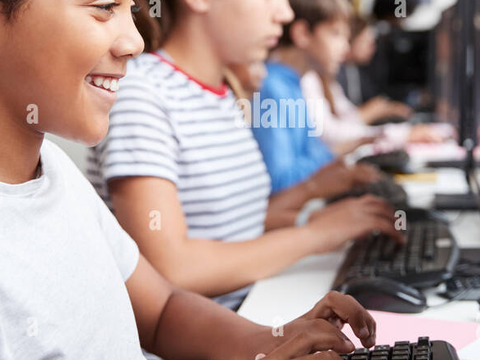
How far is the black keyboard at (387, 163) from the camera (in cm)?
289.3
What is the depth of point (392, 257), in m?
1.452
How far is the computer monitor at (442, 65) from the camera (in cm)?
271.5
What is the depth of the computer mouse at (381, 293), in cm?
122.6
